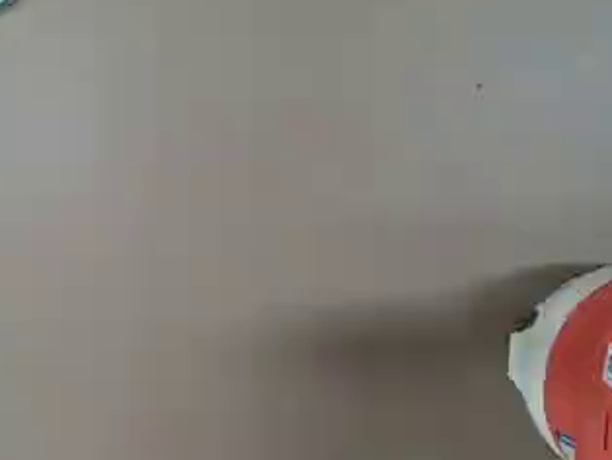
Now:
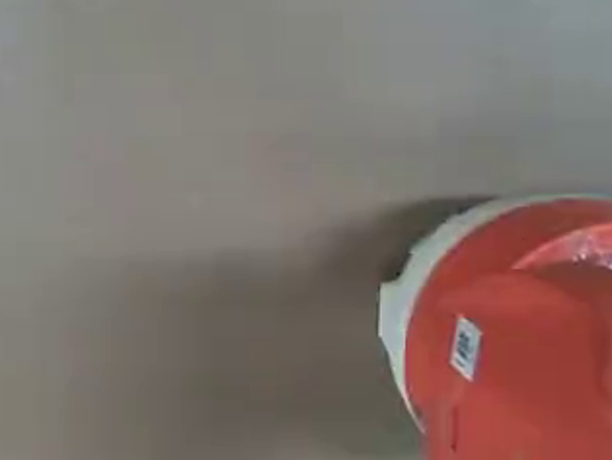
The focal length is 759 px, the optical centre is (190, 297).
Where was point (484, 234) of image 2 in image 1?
[609, 290]
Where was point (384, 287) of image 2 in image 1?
[514, 336]
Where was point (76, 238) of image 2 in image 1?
[264, 288]
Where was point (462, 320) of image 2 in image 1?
out of view
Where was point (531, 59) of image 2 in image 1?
out of view
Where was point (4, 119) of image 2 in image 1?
[215, 192]
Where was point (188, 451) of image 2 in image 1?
out of view
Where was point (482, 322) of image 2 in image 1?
out of view
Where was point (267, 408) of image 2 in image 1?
[410, 436]
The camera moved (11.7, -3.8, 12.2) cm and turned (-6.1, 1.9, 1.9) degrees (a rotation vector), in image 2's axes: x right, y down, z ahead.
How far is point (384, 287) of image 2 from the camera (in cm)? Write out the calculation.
Match in image 1: (514, 336)
Lens distortion: small
With the camera's turn undone = (514, 336) rotated by (6.1, -1.9, -1.9) degrees = (485, 245)
Parallax in x = 485 − 384 = 101 px
Pixels from centre = 485 − 190 = 295 px
Depth = (focal length × move right − pixels from centre × move ahead) / parallax = (759 × 11.7 − 295 × 12.2) / 101 = (8880.3 − 3599) / 101 = 5281.3 / 101 = 52.3 cm
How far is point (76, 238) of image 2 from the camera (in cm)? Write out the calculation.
Match in image 1: (264, 288)
Lens distortion: small
With the camera's turn undone = (264, 288) rotated by (6.1, -1.9, -1.9) degrees = (237, 205)
Parallax in x = 237 − 76 = 161 px
Pixels from centre = 237 − 190 = 47 px
Depth = (focal length × move right − pixels from centre × move ahead) / parallax = (759 × 11.7 − 47 × 12.2) / 161 = (8880.3 − 573.4) / 161 = 8306.9 / 161 = 51.6 cm
